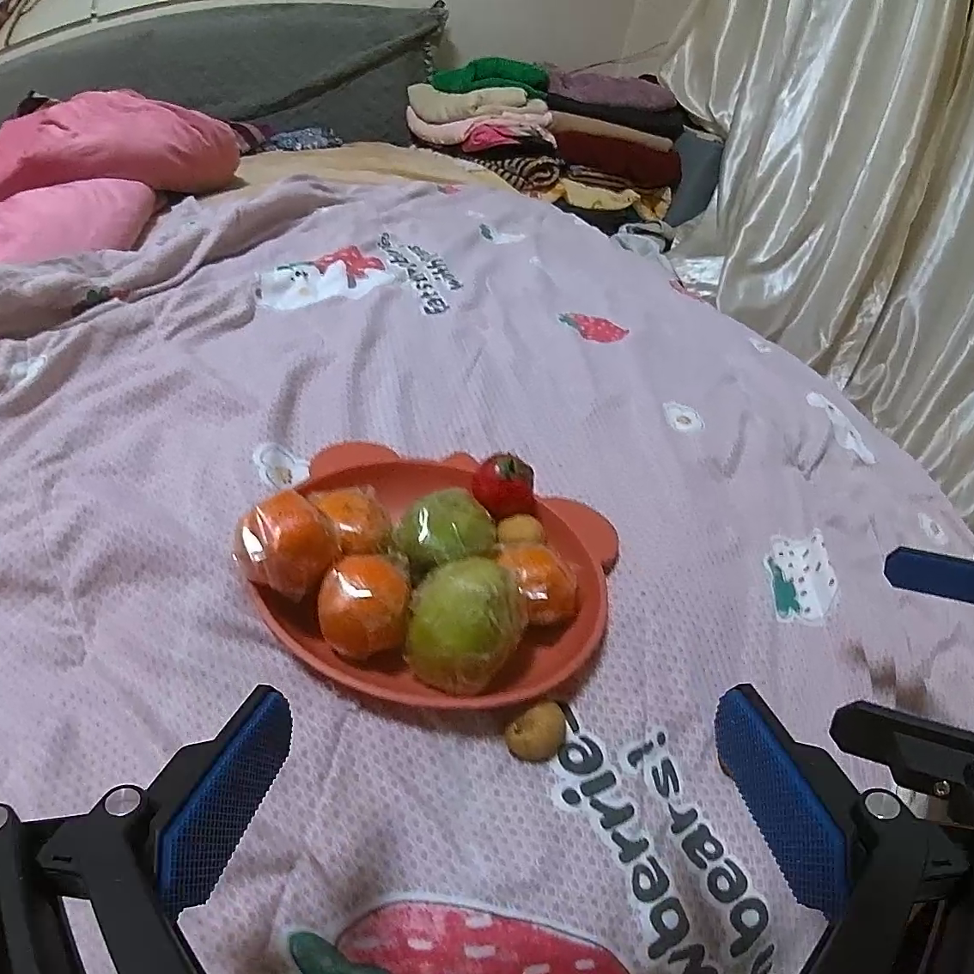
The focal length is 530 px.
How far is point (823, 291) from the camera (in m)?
1.18
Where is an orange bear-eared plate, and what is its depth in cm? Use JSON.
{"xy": [569, 662], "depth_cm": 19.6}
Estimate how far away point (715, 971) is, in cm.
13.7
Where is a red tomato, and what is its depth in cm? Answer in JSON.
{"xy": [504, 483], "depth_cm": 23.5}
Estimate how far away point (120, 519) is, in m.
0.20
